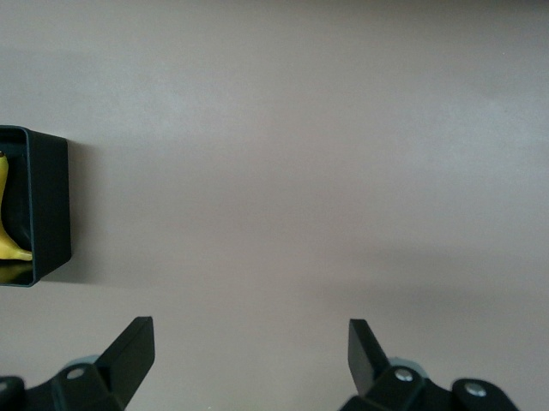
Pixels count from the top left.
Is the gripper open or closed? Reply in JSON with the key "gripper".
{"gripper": "open"}
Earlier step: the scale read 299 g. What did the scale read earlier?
The scale read 299 g.
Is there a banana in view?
Yes, there is.
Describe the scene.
A black container with a yellow banana inside sits at the left edge of a plain, light grey surface. Two black gripper fingers reach in from the bottom of the photo, spread apart. The rest of the surface is empty.
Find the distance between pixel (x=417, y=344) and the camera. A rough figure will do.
60 cm
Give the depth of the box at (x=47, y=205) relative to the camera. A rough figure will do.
51 cm
